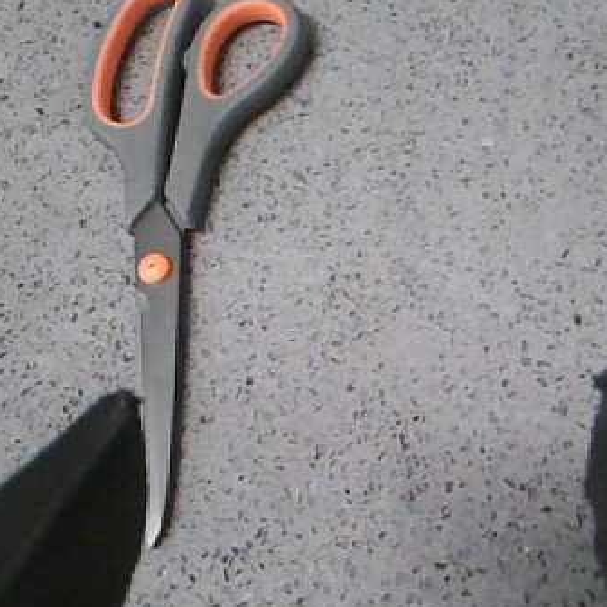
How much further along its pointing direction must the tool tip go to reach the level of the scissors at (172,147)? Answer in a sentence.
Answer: The remaining forward travel before the fingers are even with the scissors at (172,147) is 18.8 cm.
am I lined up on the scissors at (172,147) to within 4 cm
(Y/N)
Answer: N.
